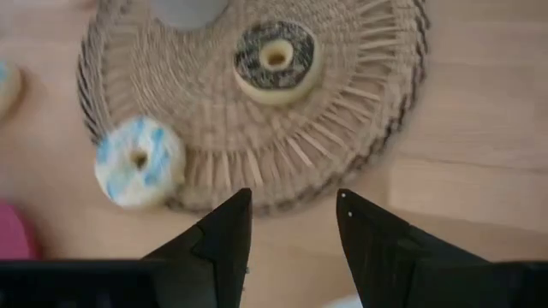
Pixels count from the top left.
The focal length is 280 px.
Q: What's the minimum gripper opening that fits around the donut @ (278, 50)? Measure in metres. Answer in JSON.
A: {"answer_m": 0.078}
Q: How far does the camera sit from the donut @ (278, 50)? Measure in metres. Answer in JSON.
A: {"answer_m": 0.249}
